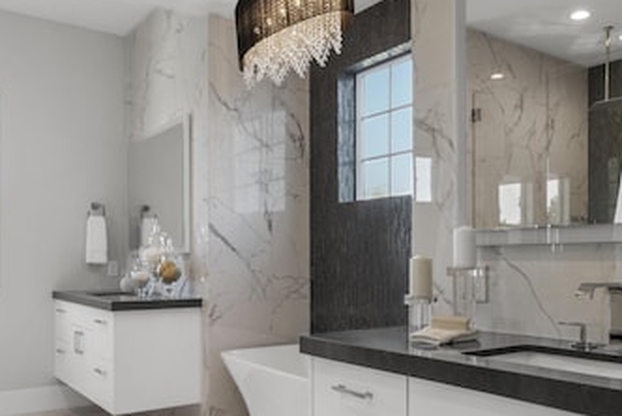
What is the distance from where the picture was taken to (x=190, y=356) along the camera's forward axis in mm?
3782

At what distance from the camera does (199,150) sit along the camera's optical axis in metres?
3.99

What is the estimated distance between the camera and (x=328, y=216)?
4.01 meters

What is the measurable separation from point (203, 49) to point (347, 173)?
3.80 feet

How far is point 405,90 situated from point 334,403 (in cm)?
219

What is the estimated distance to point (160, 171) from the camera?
4.50 meters

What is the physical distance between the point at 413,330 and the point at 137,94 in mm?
3594

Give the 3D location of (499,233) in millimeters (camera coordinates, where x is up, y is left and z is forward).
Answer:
(-85, -623, 2060)

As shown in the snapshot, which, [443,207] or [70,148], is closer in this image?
[443,207]

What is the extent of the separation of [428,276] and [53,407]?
12.1 ft

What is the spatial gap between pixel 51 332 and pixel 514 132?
12.7 feet

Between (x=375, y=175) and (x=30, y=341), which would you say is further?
(x=30, y=341)

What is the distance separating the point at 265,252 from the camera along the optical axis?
13.2 feet

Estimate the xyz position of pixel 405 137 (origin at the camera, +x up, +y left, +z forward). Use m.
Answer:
(0.39, -0.53, 3.57)

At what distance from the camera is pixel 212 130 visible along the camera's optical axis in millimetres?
3907

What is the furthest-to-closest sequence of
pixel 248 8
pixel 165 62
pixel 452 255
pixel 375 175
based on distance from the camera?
1. pixel 165 62
2. pixel 375 175
3. pixel 248 8
4. pixel 452 255

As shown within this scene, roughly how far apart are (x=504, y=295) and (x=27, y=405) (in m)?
3.84

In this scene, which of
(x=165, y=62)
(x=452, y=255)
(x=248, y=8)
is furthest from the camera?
(x=165, y=62)

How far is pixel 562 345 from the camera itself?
177 centimetres

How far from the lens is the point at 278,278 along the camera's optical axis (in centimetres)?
407

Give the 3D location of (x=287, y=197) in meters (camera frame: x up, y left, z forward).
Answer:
(0.06, 0.15, 4.12)

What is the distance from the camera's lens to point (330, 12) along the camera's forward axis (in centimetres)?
232

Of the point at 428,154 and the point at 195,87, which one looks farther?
the point at 195,87
